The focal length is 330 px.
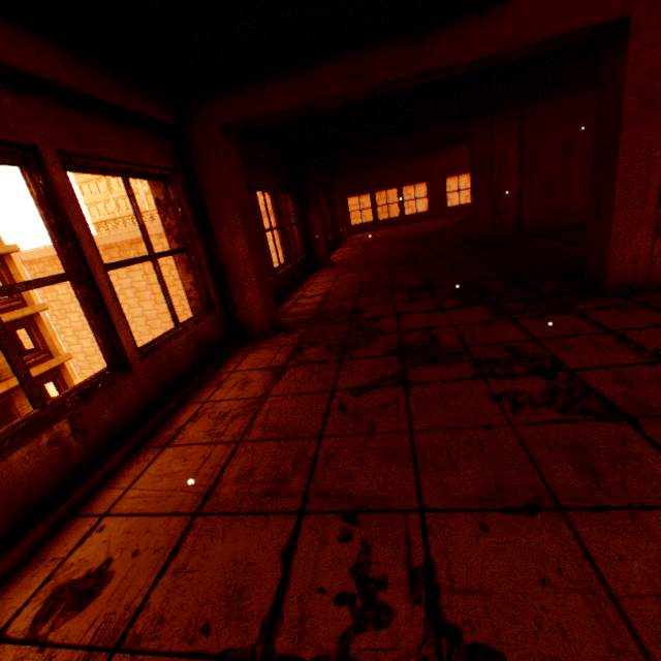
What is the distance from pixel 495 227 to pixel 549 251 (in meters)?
2.41

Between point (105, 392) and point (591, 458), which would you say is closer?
point (591, 458)

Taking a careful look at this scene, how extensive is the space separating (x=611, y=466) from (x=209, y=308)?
368cm

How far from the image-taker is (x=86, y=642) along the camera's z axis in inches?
47.5

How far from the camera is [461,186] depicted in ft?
112

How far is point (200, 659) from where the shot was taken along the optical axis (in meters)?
1.09

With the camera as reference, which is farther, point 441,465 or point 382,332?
point 382,332

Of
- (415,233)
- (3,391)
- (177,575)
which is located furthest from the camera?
(3,391)

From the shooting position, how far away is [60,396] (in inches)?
81.7

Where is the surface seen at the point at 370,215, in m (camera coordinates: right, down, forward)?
(4.38, -12.69, 36.41)

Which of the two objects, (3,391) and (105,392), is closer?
(105,392)

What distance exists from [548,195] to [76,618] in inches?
376

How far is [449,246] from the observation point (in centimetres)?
830

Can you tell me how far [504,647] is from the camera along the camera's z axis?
984 millimetres

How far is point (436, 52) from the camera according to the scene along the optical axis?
2.93 m

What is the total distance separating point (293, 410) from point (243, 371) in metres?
1.06

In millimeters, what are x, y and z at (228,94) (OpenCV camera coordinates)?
(-1009, -2342, 3279)

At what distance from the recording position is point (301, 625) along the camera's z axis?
1.13 meters

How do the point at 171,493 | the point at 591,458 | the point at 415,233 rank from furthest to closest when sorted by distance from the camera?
the point at 415,233 > the point at 171,493 > the point at 591,458

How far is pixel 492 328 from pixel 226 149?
330 cm

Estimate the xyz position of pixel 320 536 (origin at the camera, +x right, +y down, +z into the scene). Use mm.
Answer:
(-43, 894, 1435)

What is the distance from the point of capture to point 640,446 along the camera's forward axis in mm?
1566

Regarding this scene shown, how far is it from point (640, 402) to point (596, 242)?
231cm
